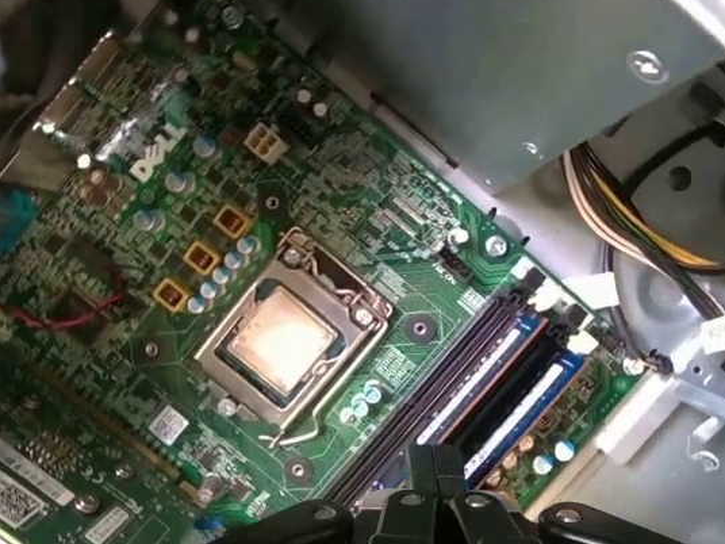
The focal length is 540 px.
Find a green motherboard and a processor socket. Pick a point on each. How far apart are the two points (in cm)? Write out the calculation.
Green motherboard: pixel (233, 186), depth ≈ 20.5 cm
Processor socket: pixel (309, 321), depth ≈ 20.4 cm
Gap in the image plane ≈ 6.0 cm
Depth gap = 20.5 − 20.4 = 0.1 cm
Distance = √(gap in the image plane² + depth gap²) = √(6.0² + 0.1²) = 6.0 cm
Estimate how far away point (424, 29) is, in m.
0.12
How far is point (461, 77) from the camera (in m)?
0.13
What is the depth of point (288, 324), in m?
0.20
